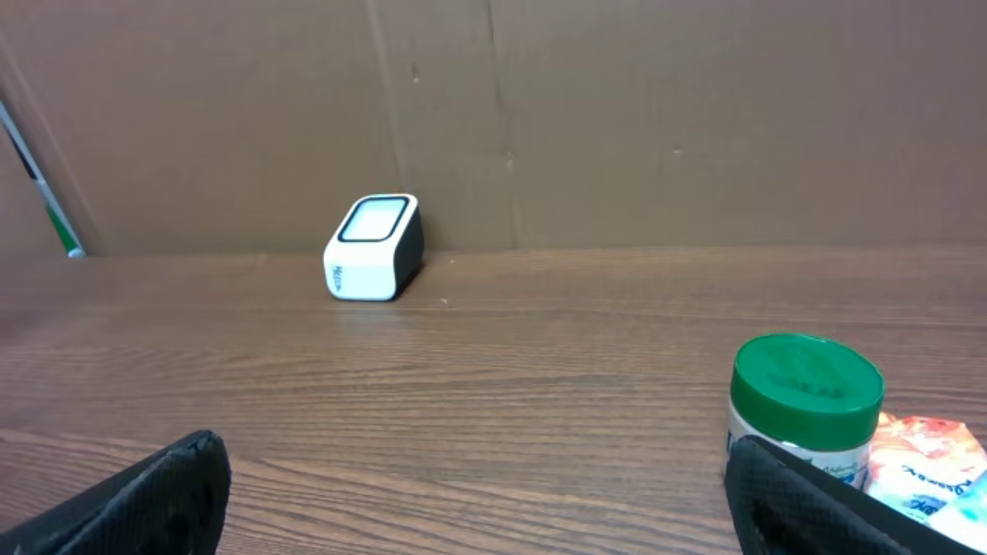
How long is a straight line from the fingertips to the orange-and-white packet at pixel <927, 464>? In cm, please. No need to be exact. Spell it out.
=> twenty-eight centimetres
From the wrist camera view, how far is the green-lidded jar at pixel <807, 387> from the fingertips? In cm, please. No need to be exact. Spell it out.
=> twenty-two centimetres
